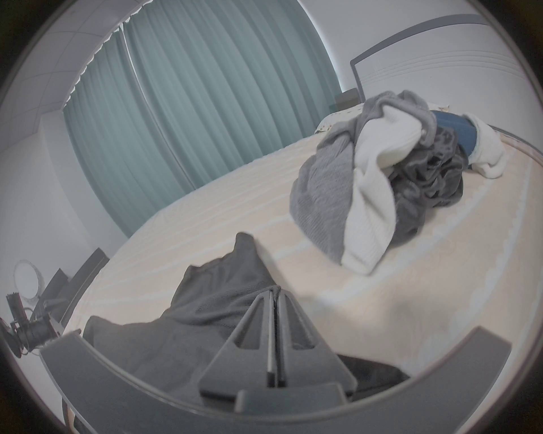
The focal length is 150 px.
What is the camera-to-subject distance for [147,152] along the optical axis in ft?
3.602

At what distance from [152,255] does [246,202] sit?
13.19 inches

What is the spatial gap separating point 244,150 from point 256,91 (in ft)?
1.663

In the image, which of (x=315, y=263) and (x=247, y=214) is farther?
(x=247, y=214)

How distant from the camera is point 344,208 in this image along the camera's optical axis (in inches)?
4.71

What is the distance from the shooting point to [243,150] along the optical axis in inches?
47.70

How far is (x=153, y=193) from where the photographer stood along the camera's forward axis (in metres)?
1.345

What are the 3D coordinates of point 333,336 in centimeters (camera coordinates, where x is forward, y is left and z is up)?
(8.7, -4.7, -9.0)

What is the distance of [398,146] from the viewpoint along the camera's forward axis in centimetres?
8.3

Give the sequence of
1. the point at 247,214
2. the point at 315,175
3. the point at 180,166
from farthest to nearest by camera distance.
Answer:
the point at 180,166, the point at 247,214, the point at 315,175

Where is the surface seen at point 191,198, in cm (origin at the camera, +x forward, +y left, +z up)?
(84.8, 49.8, 11.6)

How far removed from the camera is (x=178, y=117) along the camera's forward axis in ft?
3.173

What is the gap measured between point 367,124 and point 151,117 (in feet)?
5.385

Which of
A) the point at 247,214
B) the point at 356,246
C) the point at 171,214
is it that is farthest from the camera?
the point at 171,214

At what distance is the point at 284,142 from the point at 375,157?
130.0 cm

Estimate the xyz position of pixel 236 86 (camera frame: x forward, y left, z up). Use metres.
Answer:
(0.908, 0.276, 1.031)

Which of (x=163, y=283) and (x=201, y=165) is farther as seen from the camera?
(x=201, y=165)

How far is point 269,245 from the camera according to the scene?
0.203 m

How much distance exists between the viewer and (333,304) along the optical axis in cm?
10.7

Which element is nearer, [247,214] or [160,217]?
[247,214]

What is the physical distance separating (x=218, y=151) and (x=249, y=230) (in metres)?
1.192

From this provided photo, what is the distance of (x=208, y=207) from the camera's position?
49.9 centimetres

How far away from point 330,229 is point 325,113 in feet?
4.807
